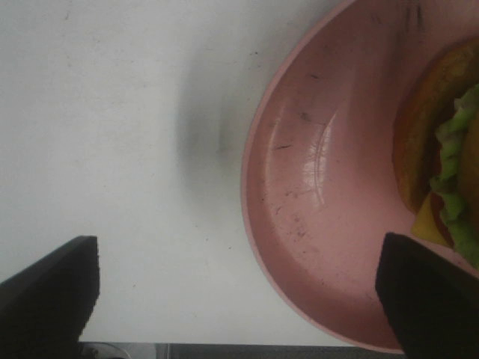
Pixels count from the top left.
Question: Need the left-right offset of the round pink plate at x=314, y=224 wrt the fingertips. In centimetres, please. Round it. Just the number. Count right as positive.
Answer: +5

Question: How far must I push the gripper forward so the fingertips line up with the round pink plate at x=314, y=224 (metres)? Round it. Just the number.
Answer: 0.09

